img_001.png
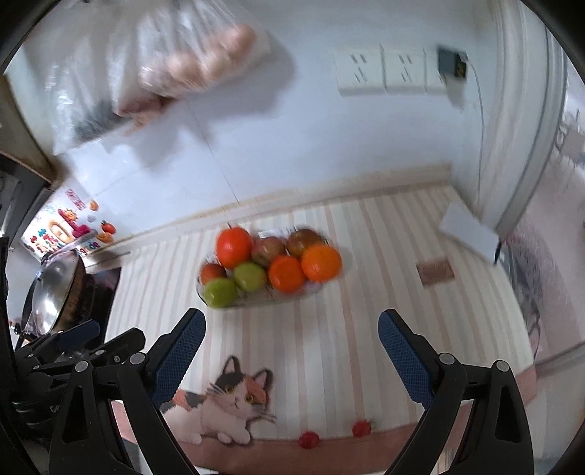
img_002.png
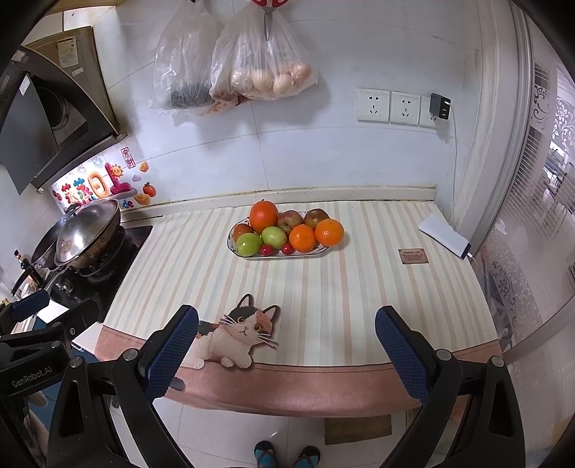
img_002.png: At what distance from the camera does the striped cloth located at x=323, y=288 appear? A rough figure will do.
46 cm
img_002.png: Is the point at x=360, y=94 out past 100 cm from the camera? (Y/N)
N
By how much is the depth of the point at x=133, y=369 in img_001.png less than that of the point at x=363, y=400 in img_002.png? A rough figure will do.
23 cm
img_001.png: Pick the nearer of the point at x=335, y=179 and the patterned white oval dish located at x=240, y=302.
the patterned white oval dish located at x=240, y=302
